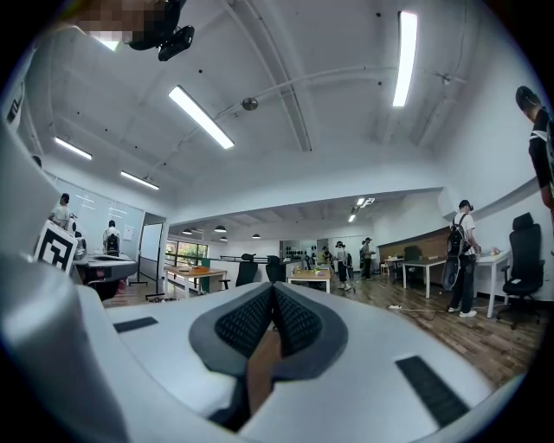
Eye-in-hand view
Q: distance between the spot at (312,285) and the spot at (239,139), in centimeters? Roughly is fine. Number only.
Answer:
439
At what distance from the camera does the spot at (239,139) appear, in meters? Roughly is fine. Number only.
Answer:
2.71
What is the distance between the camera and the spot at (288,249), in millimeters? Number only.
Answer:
5227
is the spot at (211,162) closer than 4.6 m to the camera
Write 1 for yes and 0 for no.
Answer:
1
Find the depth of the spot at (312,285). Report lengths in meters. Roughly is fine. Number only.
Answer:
3.57
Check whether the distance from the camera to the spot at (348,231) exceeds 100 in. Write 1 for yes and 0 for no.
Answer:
1
